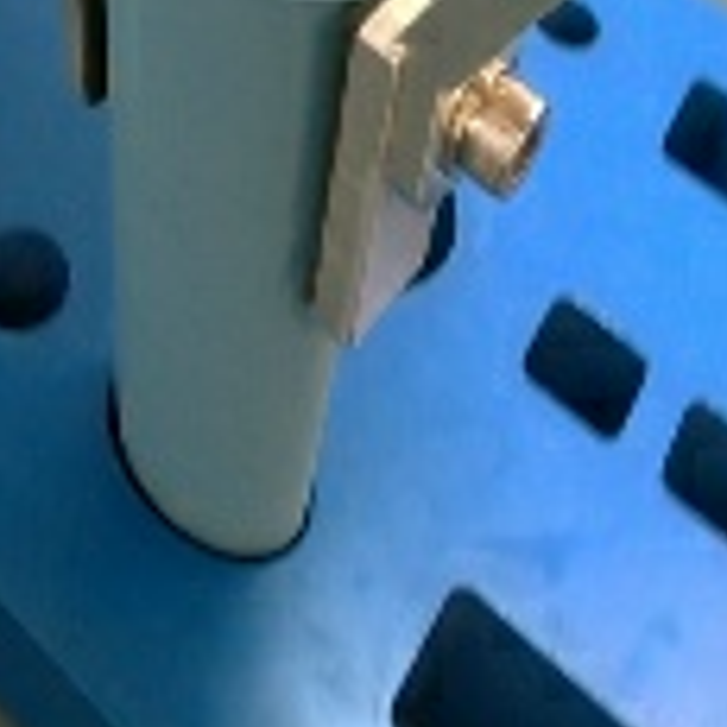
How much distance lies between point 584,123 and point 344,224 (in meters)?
0.153

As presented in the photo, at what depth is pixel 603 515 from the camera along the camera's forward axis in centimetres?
21.2

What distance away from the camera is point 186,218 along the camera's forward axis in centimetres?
13.5

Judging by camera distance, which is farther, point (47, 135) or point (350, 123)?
point (47, 135)

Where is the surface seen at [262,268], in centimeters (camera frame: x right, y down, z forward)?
(-1.4, -1.0, 14.0)

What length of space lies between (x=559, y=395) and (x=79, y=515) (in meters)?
0.123

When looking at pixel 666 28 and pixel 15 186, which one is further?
pixel 666 28

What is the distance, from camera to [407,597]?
0.631 feet

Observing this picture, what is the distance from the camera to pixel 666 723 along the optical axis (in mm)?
194

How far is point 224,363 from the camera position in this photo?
0.151 meters

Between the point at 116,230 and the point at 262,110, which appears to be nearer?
the point at 262,110

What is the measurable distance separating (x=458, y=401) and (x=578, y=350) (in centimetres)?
4.1

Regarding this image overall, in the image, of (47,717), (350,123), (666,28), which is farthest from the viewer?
(666,28)

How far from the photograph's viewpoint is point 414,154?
0.117 metres

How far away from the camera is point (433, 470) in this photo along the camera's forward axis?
0.207 metres

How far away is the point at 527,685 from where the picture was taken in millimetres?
202

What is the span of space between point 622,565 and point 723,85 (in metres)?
0.124

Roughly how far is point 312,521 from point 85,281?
0.208 ft

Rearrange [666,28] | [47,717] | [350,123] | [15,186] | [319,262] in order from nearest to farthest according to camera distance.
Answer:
1. [350,123]
2. [319,262]
3. [47,717]
4. [15,186]
5. [666,28]

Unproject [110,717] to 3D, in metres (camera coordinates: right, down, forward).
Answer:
(-0.044, 0.046, 0.168)

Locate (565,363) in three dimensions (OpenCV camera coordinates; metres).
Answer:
(0.046, 0.000, 0.247)

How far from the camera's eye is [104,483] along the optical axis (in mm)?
188

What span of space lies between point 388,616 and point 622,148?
4.83 inches
